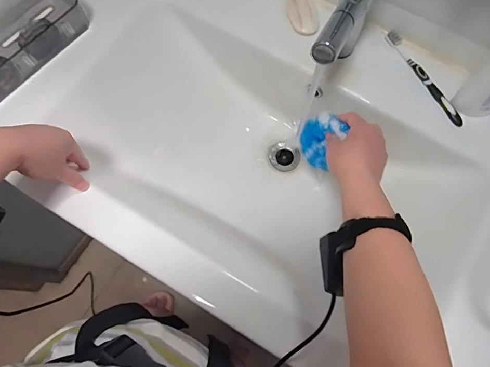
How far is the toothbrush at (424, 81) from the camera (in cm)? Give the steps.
Opposite edges: (388, 32), (461, 127)
Real span across the line of sight ≈ 18.6 cm
Span in pixels = √((461 - 388)² + (127 - 32)²) = 120 px
Focal length ≈ 360 px
Depth = focal length × real span / span in pixels = 360 × 18.6 / 120 = 55.8 cm
